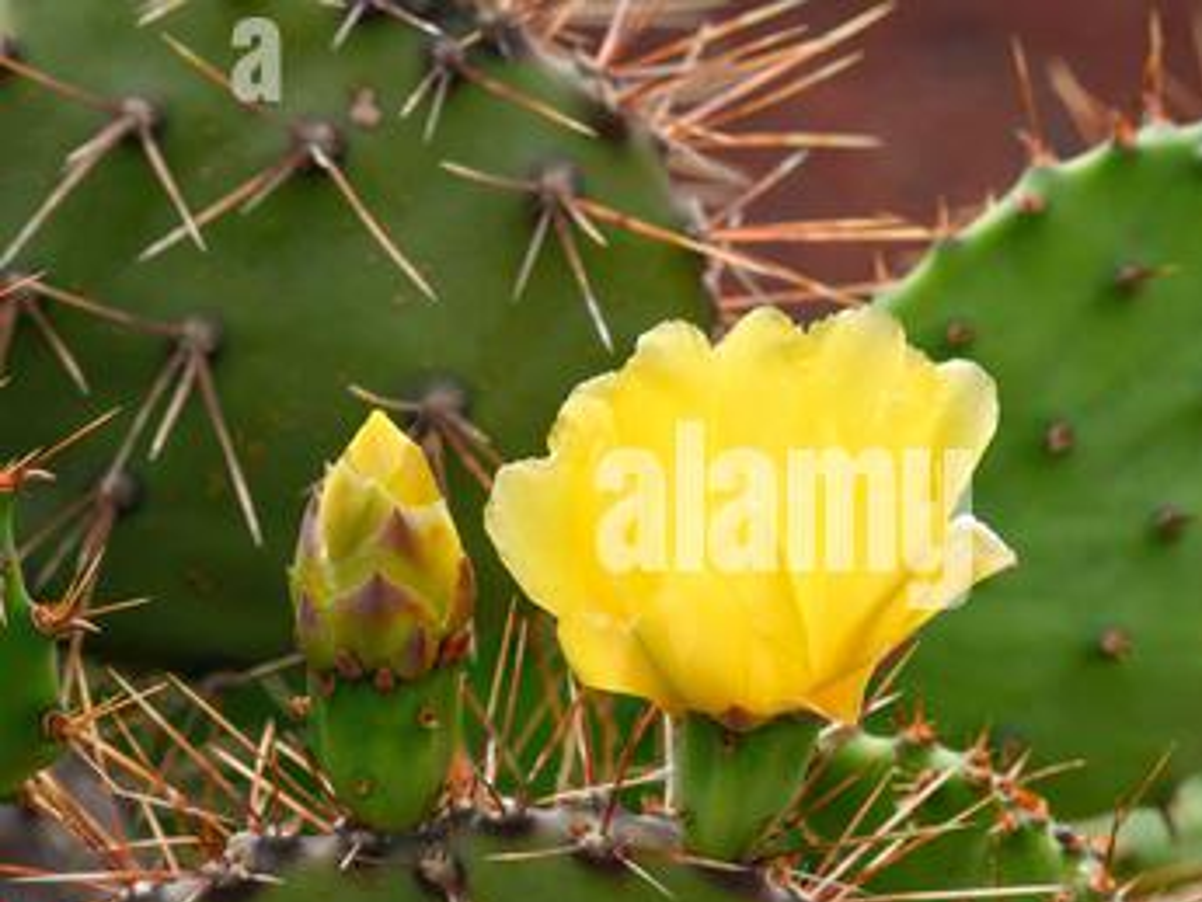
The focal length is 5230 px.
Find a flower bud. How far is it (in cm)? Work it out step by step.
Pixel: (381, 565)
Endpoints: (378, 412), (384, 677)
Apparent size = √((384 − 378)² + (677 − 412)²) = 265 px
Real size ≈ 3.7 cm
Depth = focal length × real size / apparent size = 5230 × 3.7 / 265 = 73.0 cm
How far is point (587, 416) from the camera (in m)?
0.710
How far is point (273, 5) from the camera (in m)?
0.929
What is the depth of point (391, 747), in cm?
74.1
